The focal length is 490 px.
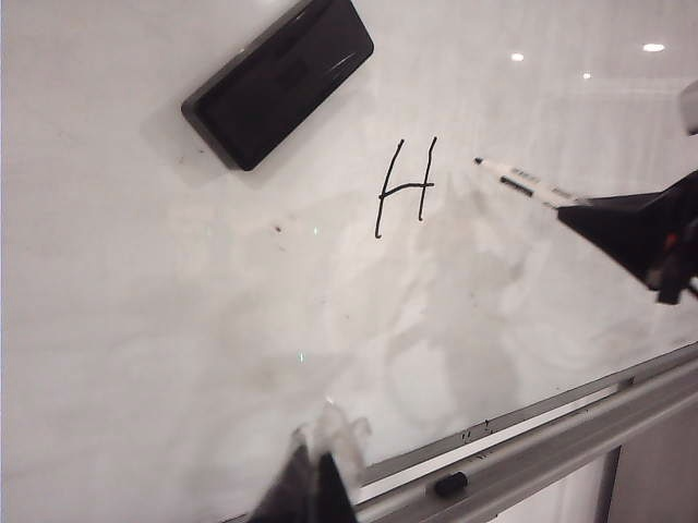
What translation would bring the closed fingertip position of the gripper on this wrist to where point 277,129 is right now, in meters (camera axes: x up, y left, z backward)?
(0.119, 0.040, -0.206)

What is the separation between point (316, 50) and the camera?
0.303 metres

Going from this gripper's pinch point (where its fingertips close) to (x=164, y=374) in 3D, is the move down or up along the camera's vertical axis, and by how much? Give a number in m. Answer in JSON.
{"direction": "down", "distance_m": 0.035}

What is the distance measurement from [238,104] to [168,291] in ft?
0.406

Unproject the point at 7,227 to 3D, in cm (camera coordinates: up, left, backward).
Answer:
(1.8, 18.1, -25.6)

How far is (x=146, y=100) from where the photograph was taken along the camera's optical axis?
0.916 ft

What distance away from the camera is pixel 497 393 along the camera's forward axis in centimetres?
55.8

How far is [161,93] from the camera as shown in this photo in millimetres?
283

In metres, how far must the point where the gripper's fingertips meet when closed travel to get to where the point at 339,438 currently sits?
0.356

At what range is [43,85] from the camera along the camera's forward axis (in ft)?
0.821

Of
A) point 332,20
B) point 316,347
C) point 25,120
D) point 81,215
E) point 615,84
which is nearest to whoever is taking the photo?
point 25,120

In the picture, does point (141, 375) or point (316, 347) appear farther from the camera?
point (316, 347)

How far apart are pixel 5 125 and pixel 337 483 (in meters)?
0.257

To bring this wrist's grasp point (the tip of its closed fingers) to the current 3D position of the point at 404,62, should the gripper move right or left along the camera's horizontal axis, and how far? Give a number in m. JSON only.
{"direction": "right", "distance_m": 0.044}

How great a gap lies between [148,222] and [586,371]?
59.4cm

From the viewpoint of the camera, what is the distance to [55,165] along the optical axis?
0.262 meters

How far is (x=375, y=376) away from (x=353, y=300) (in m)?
0.081

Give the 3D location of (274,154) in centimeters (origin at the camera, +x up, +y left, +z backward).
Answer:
(7.3, 5.6, -33.2)

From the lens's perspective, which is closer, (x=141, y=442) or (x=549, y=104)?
(x=141, y=442)

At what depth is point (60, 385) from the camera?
0.950 ft

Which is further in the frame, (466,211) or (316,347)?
(466,211)

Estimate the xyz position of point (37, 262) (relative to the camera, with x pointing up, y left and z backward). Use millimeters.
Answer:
(0, 173, -268)

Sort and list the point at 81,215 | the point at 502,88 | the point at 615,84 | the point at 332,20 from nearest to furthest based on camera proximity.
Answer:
the point at 81,215, the point at 332,20, the point at 502,88, the point at 615,84

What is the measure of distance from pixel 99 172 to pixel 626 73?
1.771 ft

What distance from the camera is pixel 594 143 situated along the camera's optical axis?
0.545 m

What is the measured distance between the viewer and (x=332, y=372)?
1.337 ft

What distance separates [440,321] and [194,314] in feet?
0.775
